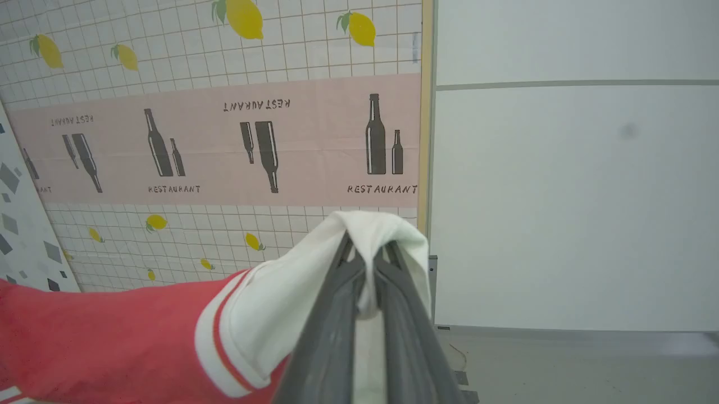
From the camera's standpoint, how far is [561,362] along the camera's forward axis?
0.92 metres

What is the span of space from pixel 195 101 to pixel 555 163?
39.33 inches

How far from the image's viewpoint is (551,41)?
0.70 m

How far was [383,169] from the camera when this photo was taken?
26.96 inches

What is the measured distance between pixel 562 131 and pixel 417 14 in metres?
0.52

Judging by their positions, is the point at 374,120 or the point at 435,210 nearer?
the point at 374,120

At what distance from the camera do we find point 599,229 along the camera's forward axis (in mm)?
832

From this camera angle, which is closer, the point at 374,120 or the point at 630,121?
the point at 374,120

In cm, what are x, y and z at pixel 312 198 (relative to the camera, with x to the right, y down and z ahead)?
(-12.6, -0.3, 73.8)

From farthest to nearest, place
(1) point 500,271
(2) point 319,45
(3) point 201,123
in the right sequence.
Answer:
1. (1) point 500,271
2. (3) point 201,123
3. (2) point 319,45

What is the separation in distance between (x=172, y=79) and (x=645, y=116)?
124.8 centimetres

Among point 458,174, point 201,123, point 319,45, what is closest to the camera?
point 319,45

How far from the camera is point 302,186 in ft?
2.40

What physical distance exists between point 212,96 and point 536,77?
0.85 metres

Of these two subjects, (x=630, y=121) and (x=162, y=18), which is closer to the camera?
(x=162, y=18)

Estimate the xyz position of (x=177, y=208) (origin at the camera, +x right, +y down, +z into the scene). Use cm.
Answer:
(-54.0, 2.5, 81.1)

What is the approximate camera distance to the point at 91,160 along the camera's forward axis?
0.80 m

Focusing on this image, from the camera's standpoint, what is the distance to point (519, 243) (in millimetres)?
885

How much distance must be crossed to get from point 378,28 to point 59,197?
113.3 cm

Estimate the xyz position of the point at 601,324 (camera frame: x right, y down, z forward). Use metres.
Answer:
(0.840, 0.436, 0.935)

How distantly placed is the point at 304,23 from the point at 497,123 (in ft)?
1.86

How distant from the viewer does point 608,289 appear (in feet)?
2.92

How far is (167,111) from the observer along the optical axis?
2.335 ft
